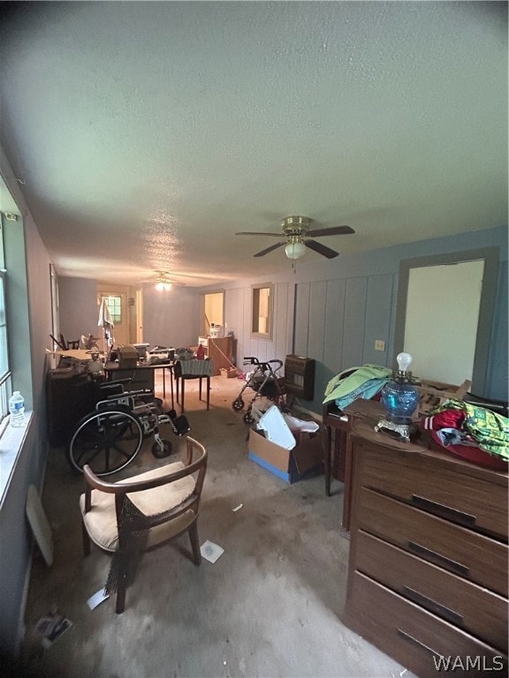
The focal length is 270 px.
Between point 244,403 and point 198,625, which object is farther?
point 244,403

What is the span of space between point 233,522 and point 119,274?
18.3 feet

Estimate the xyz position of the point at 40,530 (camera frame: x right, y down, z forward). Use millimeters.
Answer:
(-1281, 1143, 1621)

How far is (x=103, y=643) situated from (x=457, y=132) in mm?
2696

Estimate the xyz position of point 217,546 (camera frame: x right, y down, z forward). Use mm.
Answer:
(-241, 1370, 1786)

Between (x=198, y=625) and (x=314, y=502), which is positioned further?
(x=314, y=502)

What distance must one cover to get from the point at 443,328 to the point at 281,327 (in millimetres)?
2604

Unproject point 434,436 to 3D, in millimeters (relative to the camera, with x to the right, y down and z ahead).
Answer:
(706, 383, 1064)

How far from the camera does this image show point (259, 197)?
1.78 metres

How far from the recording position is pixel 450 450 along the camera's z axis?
1.02 metres

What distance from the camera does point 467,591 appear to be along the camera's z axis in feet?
3.27

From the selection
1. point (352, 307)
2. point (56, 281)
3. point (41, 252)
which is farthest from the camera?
point (56, 281)

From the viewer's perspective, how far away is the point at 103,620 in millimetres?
1329

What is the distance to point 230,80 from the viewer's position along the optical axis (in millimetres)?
873

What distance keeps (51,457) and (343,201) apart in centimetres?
354

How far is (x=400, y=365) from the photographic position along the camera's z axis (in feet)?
4.19

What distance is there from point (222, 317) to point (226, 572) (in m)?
5.97

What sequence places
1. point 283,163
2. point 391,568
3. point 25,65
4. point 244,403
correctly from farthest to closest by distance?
point 244,403
point 283,163
point 391,568
point 25,65

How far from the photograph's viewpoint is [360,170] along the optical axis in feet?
4.69

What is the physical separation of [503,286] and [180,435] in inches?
140

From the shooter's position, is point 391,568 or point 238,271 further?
point 238,271

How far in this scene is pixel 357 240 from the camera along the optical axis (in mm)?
2881

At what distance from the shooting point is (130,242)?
3037mm
